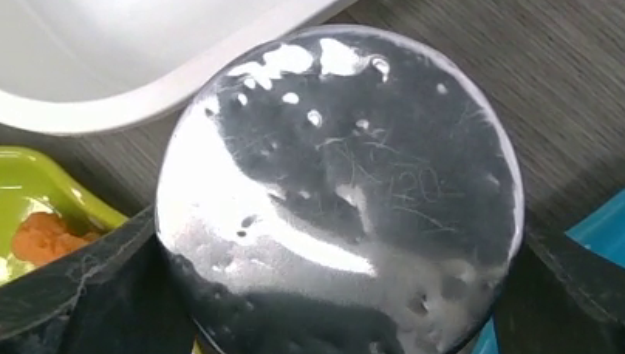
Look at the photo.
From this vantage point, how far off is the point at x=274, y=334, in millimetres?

101 mm

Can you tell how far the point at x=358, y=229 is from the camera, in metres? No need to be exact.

0.10 m

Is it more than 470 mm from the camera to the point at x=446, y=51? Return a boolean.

false

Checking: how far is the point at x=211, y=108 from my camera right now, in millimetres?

103 mm

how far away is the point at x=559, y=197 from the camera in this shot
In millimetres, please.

240 mm

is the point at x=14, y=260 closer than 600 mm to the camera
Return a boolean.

true

